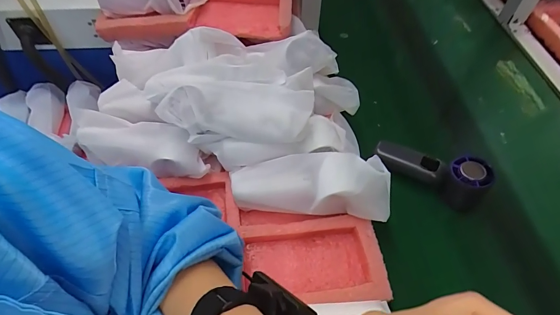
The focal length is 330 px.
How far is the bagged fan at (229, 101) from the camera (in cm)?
44.6
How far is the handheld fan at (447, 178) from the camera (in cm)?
46.4
